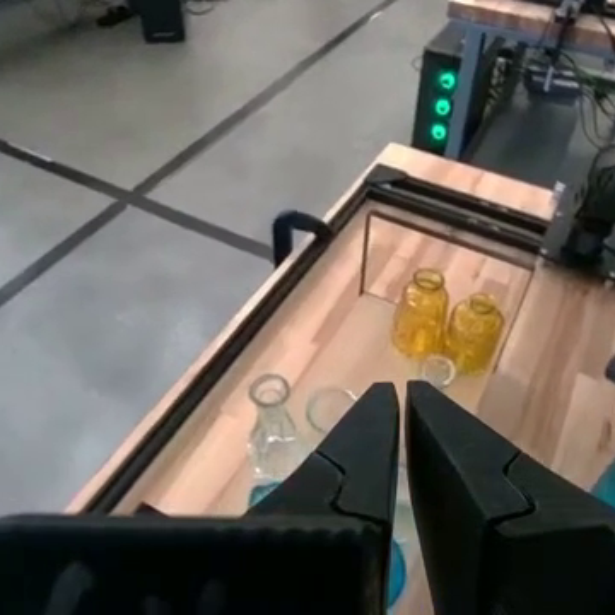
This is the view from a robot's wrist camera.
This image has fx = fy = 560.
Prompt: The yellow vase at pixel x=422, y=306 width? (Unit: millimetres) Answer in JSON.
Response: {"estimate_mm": 57}

